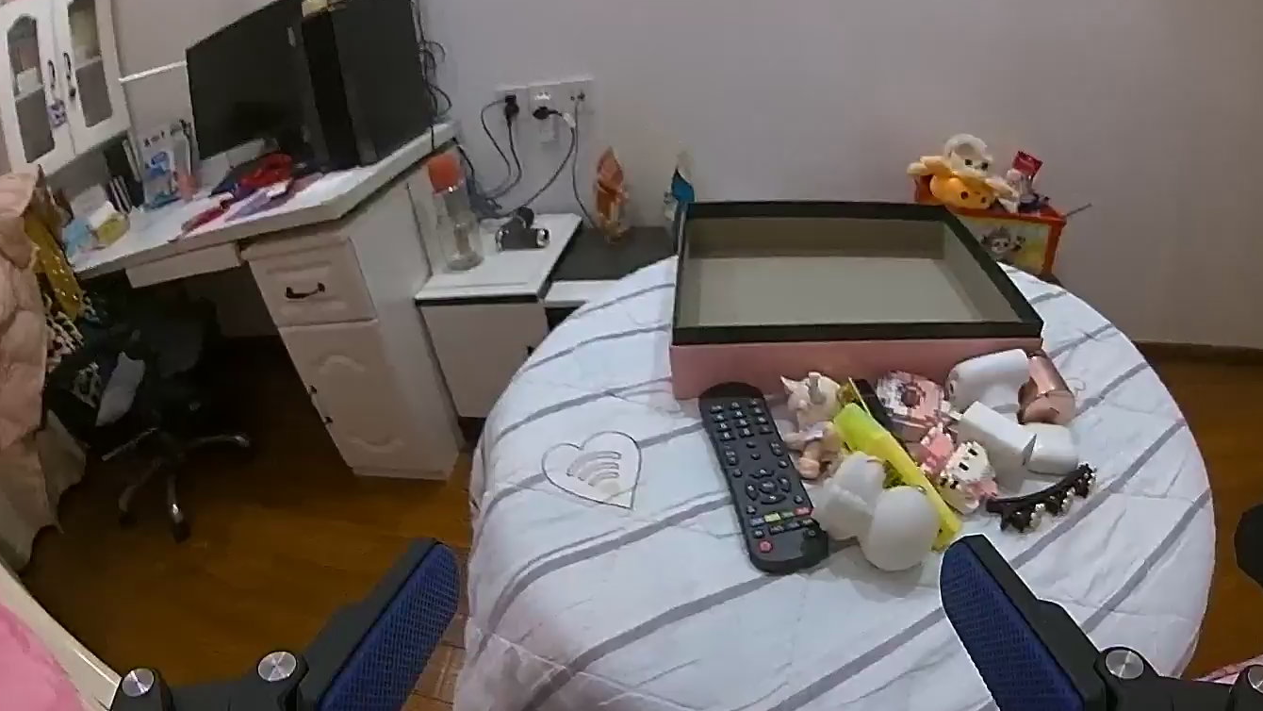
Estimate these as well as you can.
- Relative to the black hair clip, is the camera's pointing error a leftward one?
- Yes.
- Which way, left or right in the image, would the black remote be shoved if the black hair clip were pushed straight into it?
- Left.
